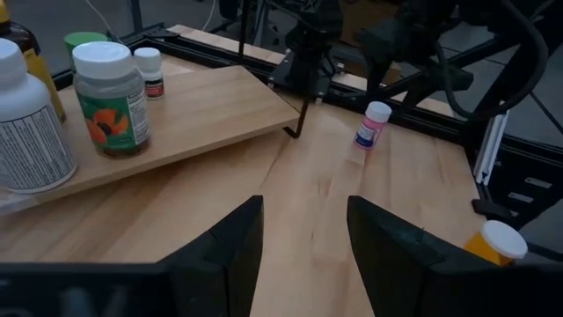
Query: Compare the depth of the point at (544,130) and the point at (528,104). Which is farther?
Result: The point at (528,104).
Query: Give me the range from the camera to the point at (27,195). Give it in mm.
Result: 273 millimetres.
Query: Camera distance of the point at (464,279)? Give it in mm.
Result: 49 millimetres.
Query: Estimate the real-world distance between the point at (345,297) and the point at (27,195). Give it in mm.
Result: 334 millimetres.
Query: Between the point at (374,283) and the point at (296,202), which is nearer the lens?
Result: The point at (374,283).
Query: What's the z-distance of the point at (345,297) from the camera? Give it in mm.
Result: 302 millimetres.
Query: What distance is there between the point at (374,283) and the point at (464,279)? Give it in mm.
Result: 38 millimetres.
